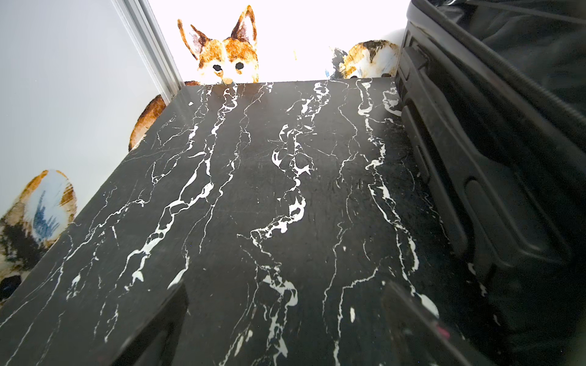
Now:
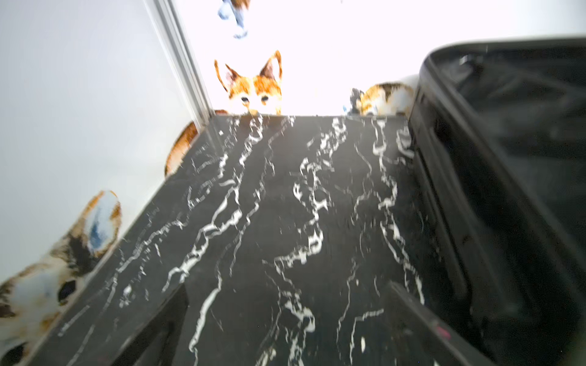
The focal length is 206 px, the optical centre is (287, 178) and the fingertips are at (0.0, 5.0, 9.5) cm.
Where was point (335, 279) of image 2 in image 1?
[320, 247]
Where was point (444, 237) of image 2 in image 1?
[440, 189]
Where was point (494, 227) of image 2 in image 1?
[503, 161]
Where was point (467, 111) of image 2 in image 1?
[469, 38]
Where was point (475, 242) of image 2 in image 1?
[482, 179]
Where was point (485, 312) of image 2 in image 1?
[491, 259]
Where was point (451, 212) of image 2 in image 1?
[449, 153]
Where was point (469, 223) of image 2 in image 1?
[473, 159]
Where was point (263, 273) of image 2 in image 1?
[238, 247]
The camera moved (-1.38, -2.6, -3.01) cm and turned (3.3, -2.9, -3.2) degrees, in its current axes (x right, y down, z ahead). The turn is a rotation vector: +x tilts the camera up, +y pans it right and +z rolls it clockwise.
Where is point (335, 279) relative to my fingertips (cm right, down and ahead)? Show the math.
In image 1: (320, 247)
Lens distortion: small, but non-square pixels can throw off triangulation
Estimated depth ≈ 20.6 cm
Right of the camera ≈ 4.9 cm
Down from the camera ≈ 9.5 cm
Offset = (right, down, depth) − fingertips = (4.9, 9.5, 20.6) − (0.0, 5.0, 9.5) = (4.9, 4.5, 11.1) cm
Between the fingers? no
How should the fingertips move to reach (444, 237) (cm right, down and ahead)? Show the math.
In image 1: (440, 189)
Lens distortion: small, but non-square pixels can throw off triangulation
Estimated depth ≈ 18.7 cm
Right of the camera ≈ 14.3 cm
Down from the camera ≈ 5.0 cm
Offset = (right, down, depth) − fingertips = (14.3, 5.0, 18.7) − (0.0, 5.0, 9.5) = (14.3, 0.0, 9.2) cm
Between the fingers? no
